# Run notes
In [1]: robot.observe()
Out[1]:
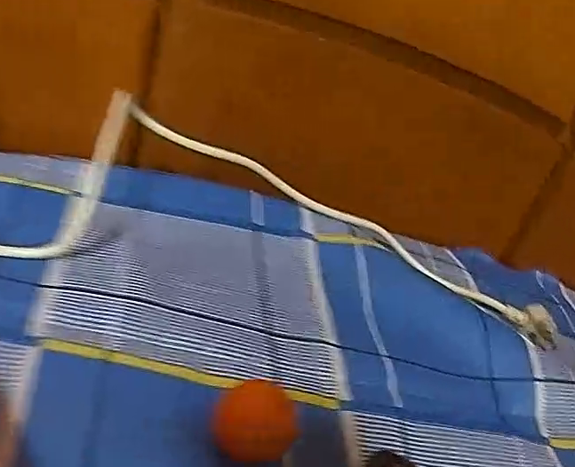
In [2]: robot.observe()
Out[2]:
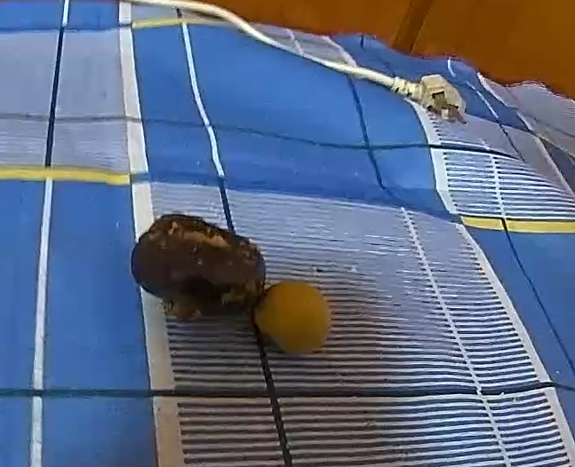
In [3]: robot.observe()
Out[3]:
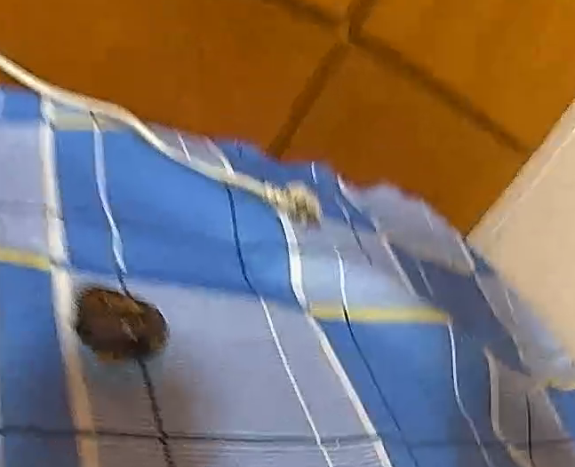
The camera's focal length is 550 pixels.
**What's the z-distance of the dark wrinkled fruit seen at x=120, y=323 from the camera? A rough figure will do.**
23 cm

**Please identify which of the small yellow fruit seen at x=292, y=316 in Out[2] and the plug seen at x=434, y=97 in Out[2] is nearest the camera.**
the small yellow fruit

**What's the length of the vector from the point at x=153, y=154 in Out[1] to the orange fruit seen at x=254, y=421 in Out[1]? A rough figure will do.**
29 cm

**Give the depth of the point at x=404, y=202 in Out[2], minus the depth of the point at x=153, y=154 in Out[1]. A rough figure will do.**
-16 cm

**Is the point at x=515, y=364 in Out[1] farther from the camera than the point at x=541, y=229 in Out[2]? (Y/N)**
Y

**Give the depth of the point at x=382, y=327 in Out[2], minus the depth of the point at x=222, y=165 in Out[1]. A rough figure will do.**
-24 cm

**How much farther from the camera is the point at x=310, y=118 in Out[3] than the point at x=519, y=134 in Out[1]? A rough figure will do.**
9 cm

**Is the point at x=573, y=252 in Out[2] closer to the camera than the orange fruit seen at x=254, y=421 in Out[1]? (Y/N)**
N

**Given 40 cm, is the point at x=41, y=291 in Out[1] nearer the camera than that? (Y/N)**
Y

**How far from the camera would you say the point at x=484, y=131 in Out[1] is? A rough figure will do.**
48 cm

